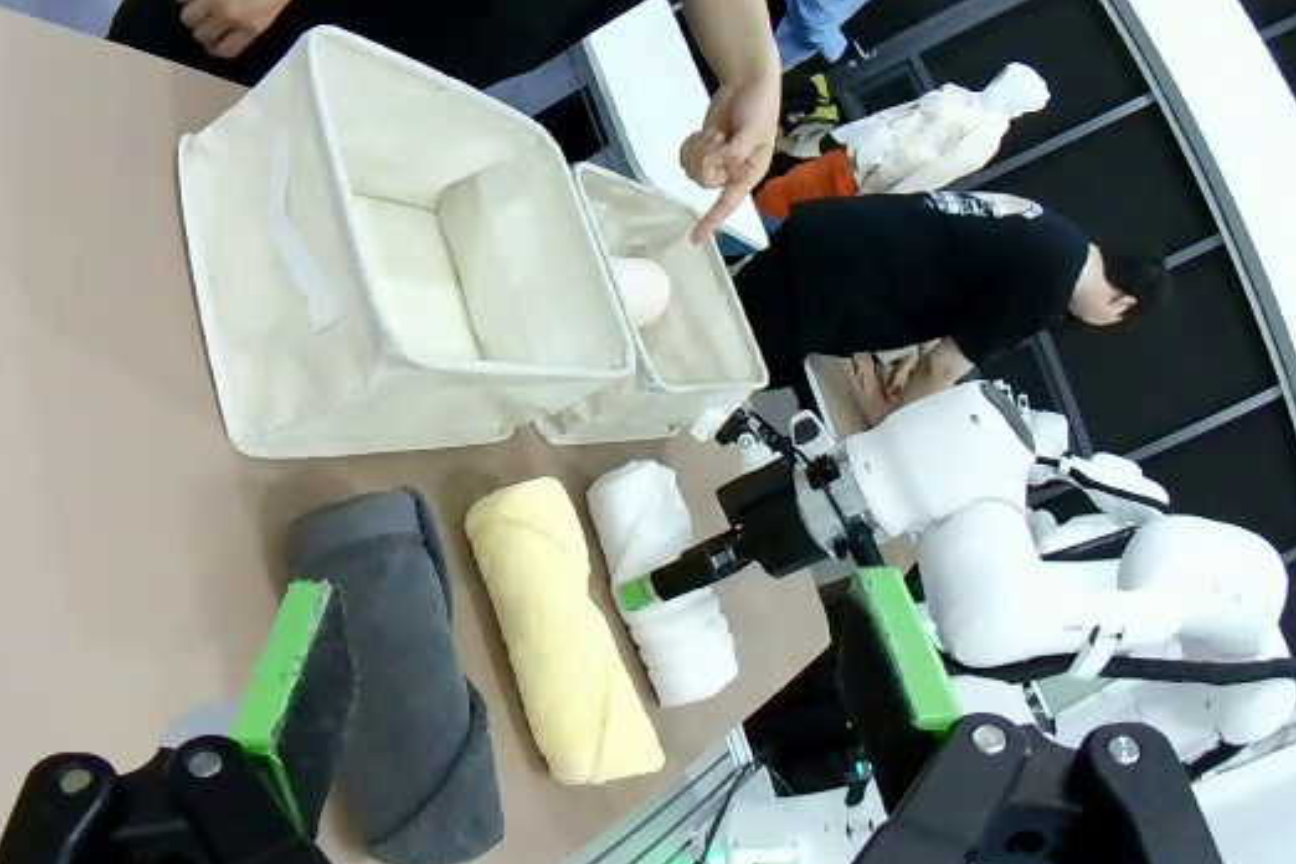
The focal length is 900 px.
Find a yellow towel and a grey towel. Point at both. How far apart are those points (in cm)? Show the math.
Yellow towel: pixel (594, 733), depth ≈ 56.3 cm
Grey towel: pixel (418, 775), depth ≈ 41.8 cm
Offset across the image ≈ 9.9 cm
Depth offset = 56.3 − 41.8 = 14.5 cm
Distance = √(offset across the image² + depth offset²) = √(9.9² + 14.5²) = 17.6 cm
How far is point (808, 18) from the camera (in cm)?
236.9
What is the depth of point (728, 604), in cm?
94.2
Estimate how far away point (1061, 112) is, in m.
4.39
